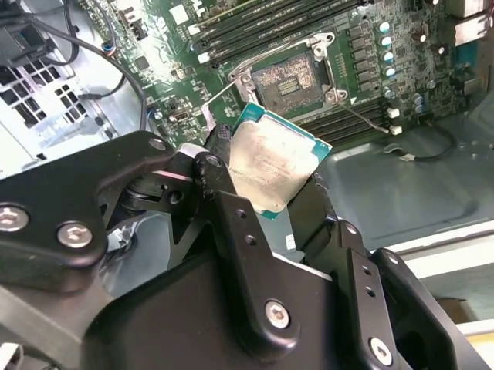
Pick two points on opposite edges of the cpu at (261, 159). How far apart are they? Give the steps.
Real size ~ 4.2 cm
Edge pixels: (230, 142), (304, 184)
Apparent size = sqrt((304 - 230)**2 + (184 - 142)**2) = 85 px
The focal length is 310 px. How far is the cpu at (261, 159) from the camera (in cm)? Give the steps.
Depth = focal length * real size / apparent size = 310 * 4.2 / 85 = 15.3 cm
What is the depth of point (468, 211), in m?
0.222
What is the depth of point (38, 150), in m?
0.253
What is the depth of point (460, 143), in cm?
27.4
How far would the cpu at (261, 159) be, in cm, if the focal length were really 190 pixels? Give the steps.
Depth = focal length * real size / apparent size = 190 * 4.2 / 85 = 9.4 cm
